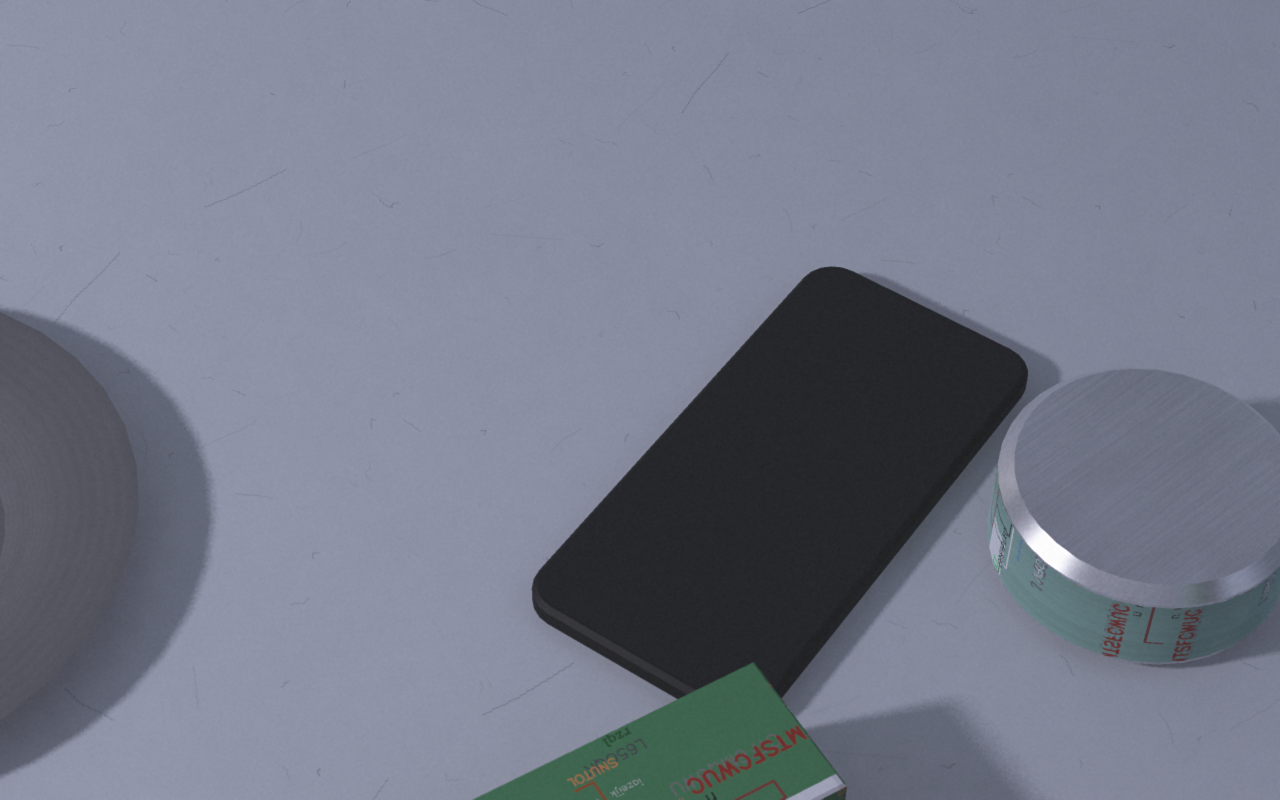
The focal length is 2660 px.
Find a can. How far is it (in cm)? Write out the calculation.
Position in the image: (1139, 515)
Endpoints: (1133, 368), (1133, 662)
Apparent size = 662 - 368 = 294 px
Physical size: about 8.6 cm
Depth = focal length * physical size / apparent size = 2660 * 8.6 / 294 = 77.8 cm
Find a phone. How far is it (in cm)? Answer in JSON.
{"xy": [781, 488], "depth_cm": 76.5}
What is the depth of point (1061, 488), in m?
0.732
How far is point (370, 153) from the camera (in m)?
0.865
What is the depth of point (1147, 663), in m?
0.731
